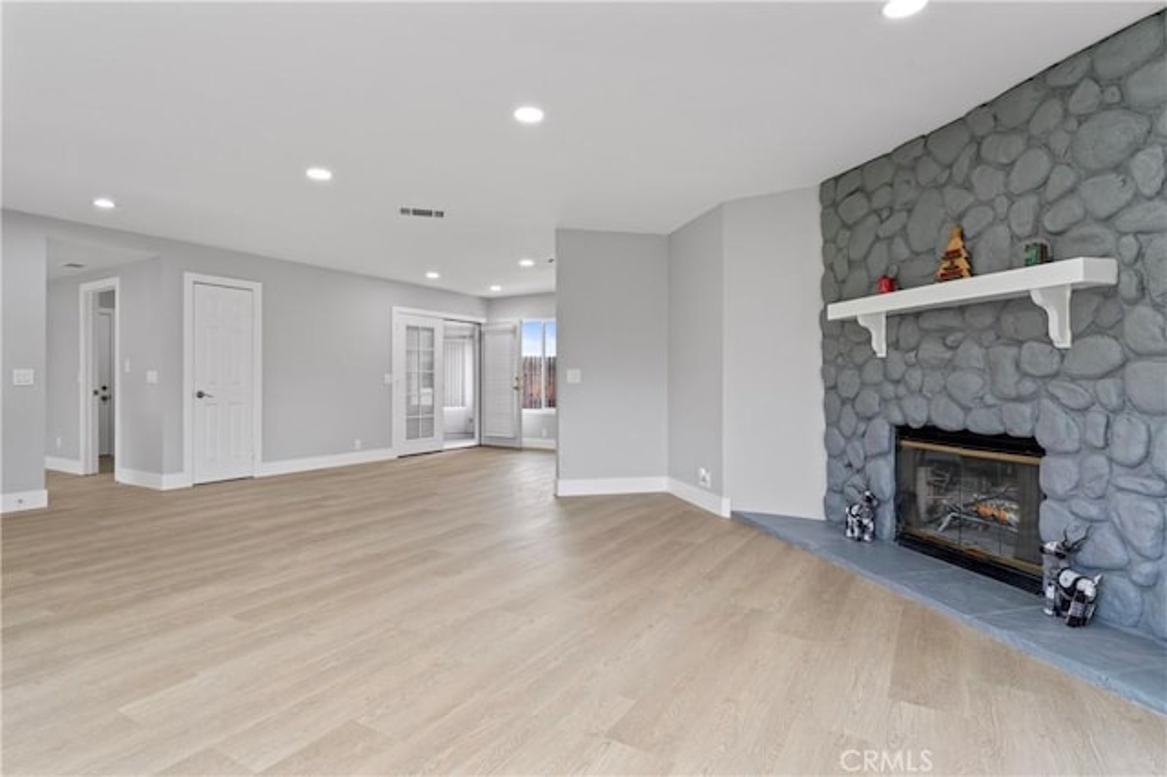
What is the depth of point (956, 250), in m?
3.211
